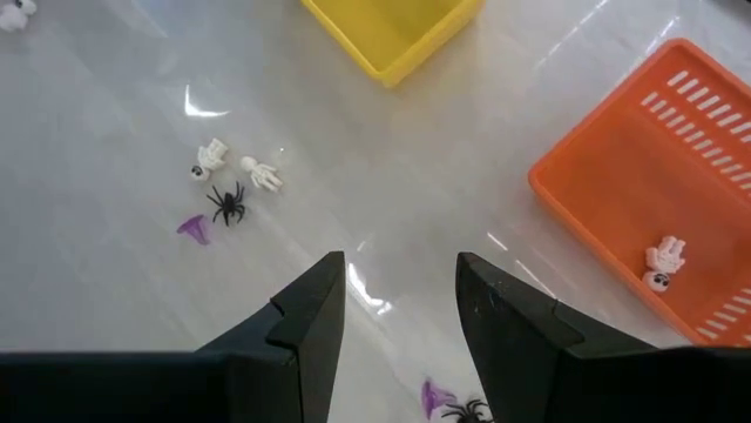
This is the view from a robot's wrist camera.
Operator: How much lateral travel brings the tool tip in line with the orange basket at (642, 178)?
Robot: 16.5 cm right
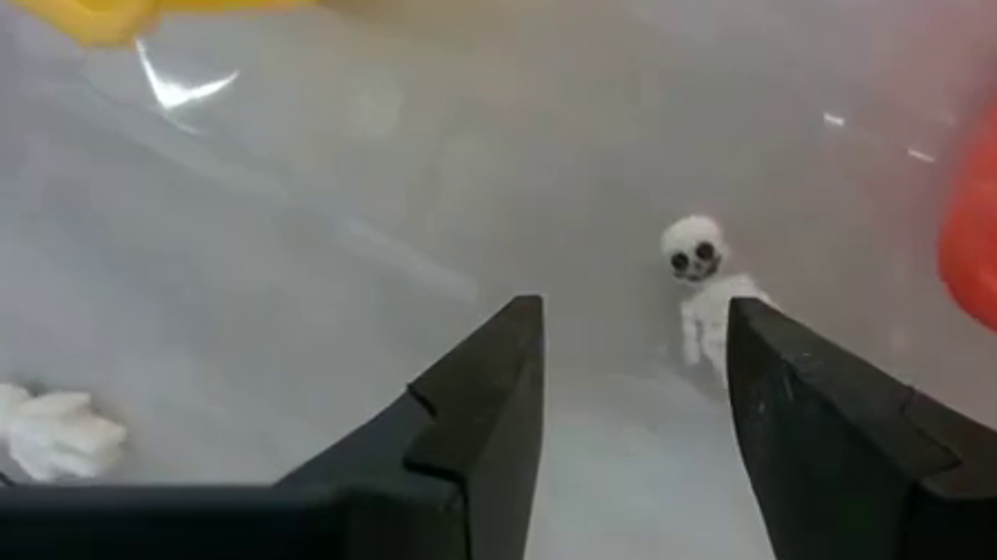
Operator: How much lateral travel brings the tool tip in line with the tiny white skeleton at (693, 241)?
Robot: 1.0 cm right
